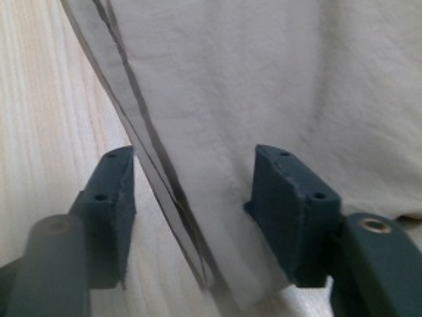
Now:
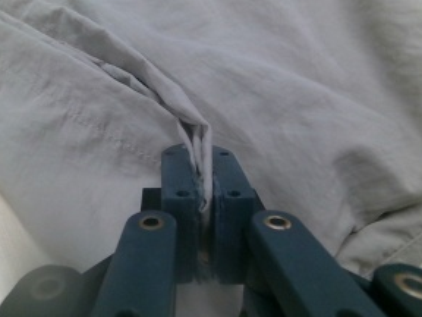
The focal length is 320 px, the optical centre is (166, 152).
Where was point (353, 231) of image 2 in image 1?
out of view
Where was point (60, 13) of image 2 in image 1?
out of view
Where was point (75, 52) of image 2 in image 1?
out of view
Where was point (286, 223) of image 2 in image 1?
on the gripper
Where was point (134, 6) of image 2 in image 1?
out of view
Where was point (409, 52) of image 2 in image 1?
out of view
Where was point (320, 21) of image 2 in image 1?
out of view
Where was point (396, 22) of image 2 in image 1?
out of view
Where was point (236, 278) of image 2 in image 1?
on the gripper
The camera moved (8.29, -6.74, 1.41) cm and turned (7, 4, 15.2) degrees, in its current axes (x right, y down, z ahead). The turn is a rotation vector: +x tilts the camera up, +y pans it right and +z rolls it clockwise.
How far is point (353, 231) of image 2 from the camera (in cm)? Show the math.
Match in image 1: out of view, so can't triangulate
Estimated depth ≈ 10.3 cm
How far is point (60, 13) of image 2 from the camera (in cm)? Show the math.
Match in image 1: out of view, so can't triangulate
Estimated depth ≈ 18.0 cm
